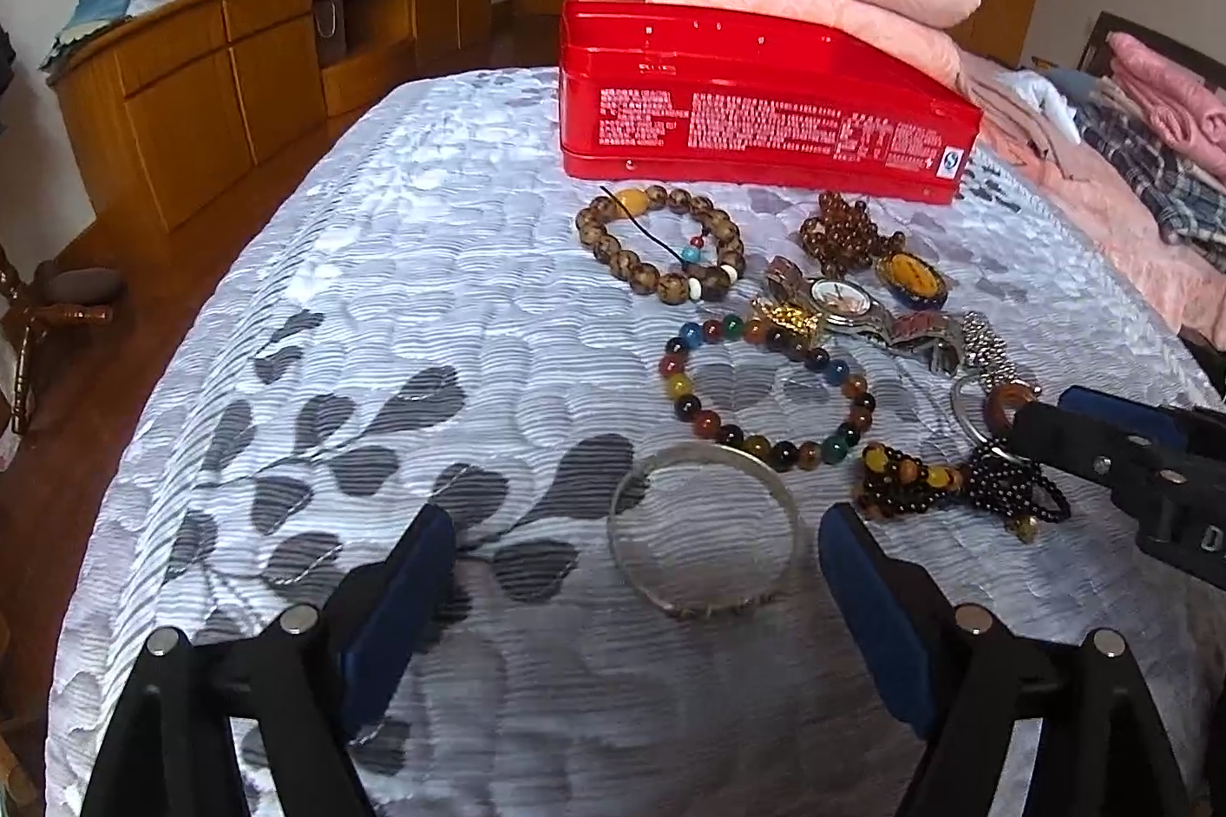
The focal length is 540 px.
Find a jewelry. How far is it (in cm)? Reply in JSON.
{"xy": [786, 454], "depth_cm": 14.3}
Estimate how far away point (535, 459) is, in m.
0.14
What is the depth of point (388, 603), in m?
0.08
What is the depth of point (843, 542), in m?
0.10
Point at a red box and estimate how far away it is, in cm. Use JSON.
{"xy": [670, 93], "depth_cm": 22.5}
